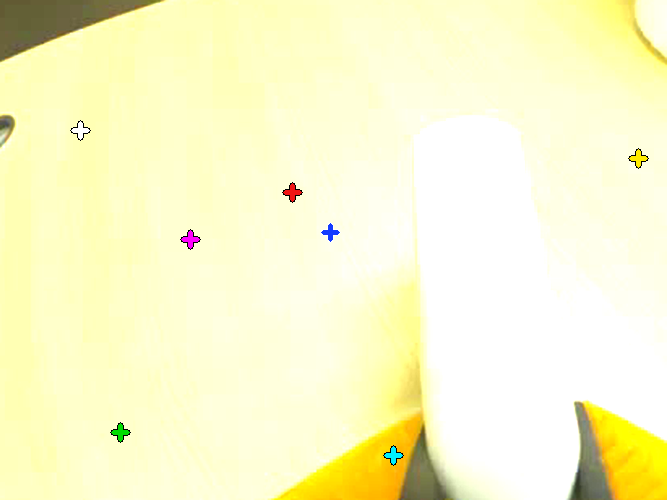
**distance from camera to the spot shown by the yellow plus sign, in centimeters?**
30.5

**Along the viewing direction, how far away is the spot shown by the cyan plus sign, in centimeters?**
12.7

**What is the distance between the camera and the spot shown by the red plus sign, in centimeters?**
33.6

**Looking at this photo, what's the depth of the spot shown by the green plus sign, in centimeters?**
26.8

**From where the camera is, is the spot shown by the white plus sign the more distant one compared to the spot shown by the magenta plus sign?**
yep

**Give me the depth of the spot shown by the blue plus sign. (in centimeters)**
31.6

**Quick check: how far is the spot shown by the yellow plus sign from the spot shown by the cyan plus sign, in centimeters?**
29.7

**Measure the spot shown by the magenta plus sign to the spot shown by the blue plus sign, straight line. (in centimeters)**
9.3

